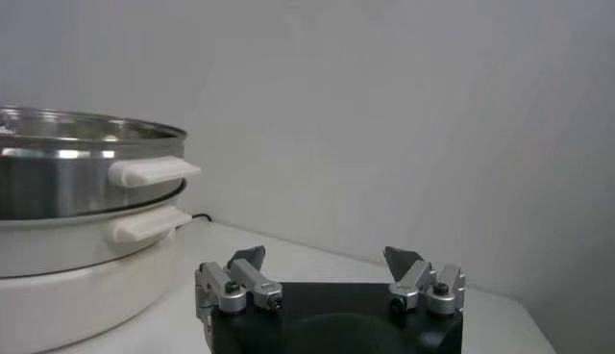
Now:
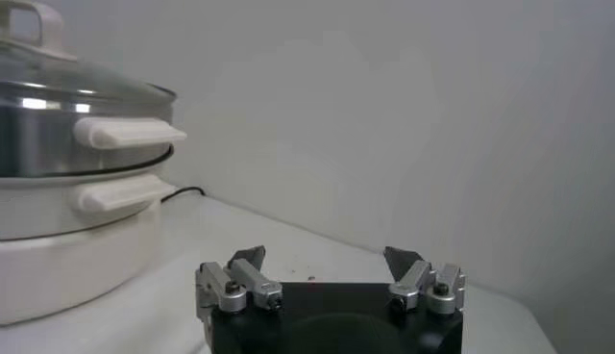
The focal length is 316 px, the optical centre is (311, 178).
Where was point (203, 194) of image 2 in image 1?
[209, 220]
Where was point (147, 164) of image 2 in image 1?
[165, 197]
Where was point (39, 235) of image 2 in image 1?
[79, 266]
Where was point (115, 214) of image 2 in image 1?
[142, 243]
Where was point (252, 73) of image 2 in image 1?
[249, 105]
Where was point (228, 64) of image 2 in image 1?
[226, 98]
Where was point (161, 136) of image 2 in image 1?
[181, 171]
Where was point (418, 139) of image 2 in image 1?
[406, 154]
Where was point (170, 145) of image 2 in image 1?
[183, 179]
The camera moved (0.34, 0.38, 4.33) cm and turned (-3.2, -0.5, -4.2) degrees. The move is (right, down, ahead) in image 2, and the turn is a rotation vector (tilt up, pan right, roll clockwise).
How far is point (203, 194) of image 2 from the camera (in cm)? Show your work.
Match in image 1: (209, 220)
Lens distortion: small
Corrected for the turn = (209, 220) rotated by (3.2, 0.5, 4.2) degrees = (210, 195)
Shift in x = 210 - 203 = 7 px, too small to triangulate
Depth ≈ 67.6 cm
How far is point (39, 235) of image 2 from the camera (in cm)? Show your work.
Match in image 1: (79, 266)
Lens distortion: small
Corrected for the turn = (79, 266) rotated by (3.2, 0.5, 4.2) degrees = (81, 230)
Shift in x = 81 - 39 = 42 px
Pixels from centre = 81 - 311 = -230 px
Depth = (focal length · move right - pixels from centre · move ahead) / shift = (316 · 0.34 - (-230) · 4.33) / 42 = (107.44 - (-995.9)) / 42 = 1103.34 / 42 = 26.3 cm
